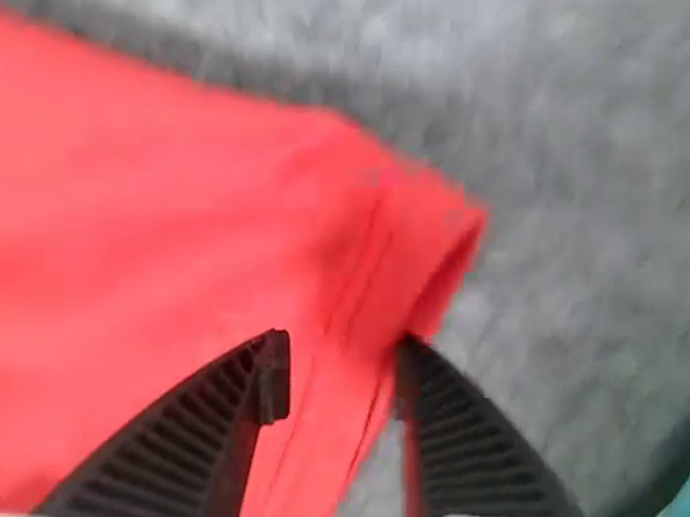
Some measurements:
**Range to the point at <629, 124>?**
Its depth is about 6.3 in.

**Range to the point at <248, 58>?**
Its depth is about 5.9 in.

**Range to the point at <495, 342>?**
Its depth is about 7.1 in.

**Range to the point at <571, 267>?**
Its depth is about 6.8 in.

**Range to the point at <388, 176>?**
Its depth is about 5.9 in.

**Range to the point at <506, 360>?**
Its depth is about 7.2 in.

